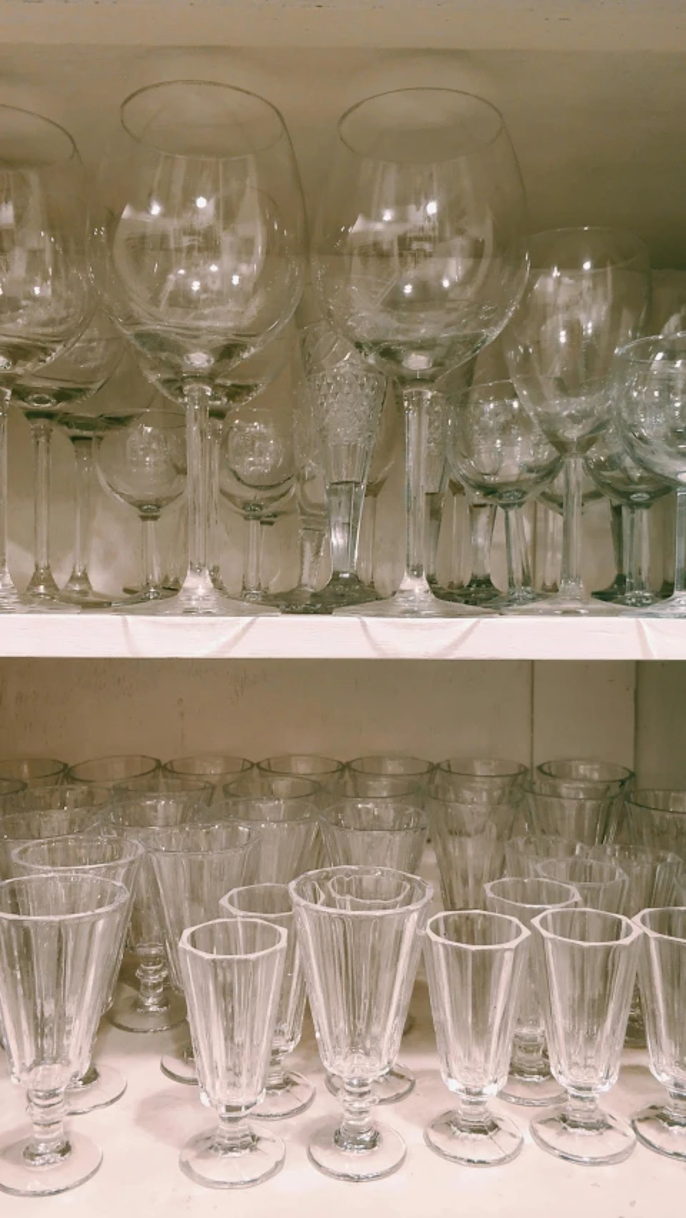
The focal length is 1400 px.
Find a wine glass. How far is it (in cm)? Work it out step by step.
Location: (202, 264)
Opposite edges: (202, 84), (202, 611)
Size in the image = 611 - 84 = 527 px
Actual size ~ 22.6 cm
Depth = focal length * actual size / size in the image = 1400 * 22.6 / 527 = 60.0 cm
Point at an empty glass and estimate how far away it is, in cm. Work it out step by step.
Location: (359, 998)
Opposite edges: (356, 1178), (362, 867)
Size in the image = sqrt((362 - 356)**2 + (1178 - 867)**2) = 311 px
Actual size ~ 12.4 cm
Depth = focal length * actual size / size in the image = 1400 * 12.4 / 311 = 55.8 cm
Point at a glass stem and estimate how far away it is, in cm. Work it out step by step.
Location: (572, 530)
Opposite edges: (572, 597), (573, 457)
Size in the image = sqrt((573 - 572)**2 + (597 - 457)**2) = 140 px
Actual size ~ 6.3 cm
Depth = focal length * actual size / size in the image = 1400 * 6.3 / 140 = 63.0 cm
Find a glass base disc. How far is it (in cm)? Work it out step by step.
Location: (232, 1163)
Opposite edges: (179, 1164), (285, 1157)
Size in the image = sqrt((285 - 179)**2 + (1164 - 1157)**2) = 106 px
Actual size ~ 4.2 cm
Depth = focal length * actual size / size in the image = 1400 * 4.2 / 106 = 55.5 cm
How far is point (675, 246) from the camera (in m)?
0.769
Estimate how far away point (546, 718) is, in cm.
82.9
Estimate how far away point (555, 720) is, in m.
0.830
